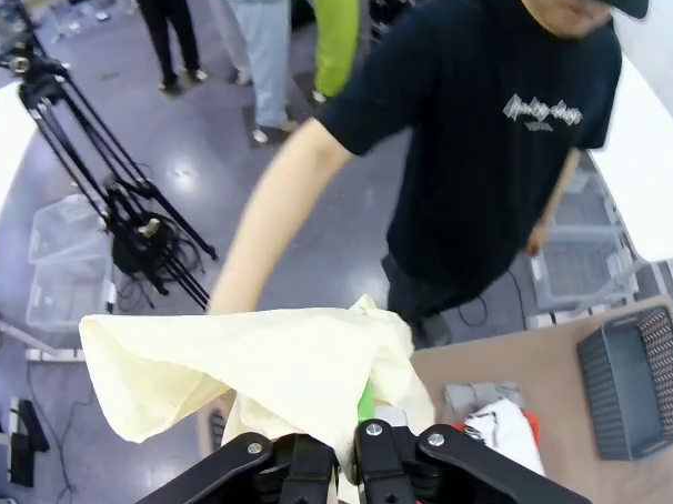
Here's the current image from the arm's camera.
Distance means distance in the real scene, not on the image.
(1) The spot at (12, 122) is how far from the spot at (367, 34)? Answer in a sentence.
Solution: Taking depth into account, the spot at (367, 34) and the spot at (12, 122) are 2.22 metres apart.
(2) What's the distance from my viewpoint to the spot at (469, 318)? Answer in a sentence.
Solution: Measured from the camera, the spot at (469, 318) is 1.70 metres away.
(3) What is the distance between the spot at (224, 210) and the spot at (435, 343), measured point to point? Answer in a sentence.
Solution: The 3D distance between the spot at (224, 210) and the spot at (435, 343) comes to 1.22 metres.
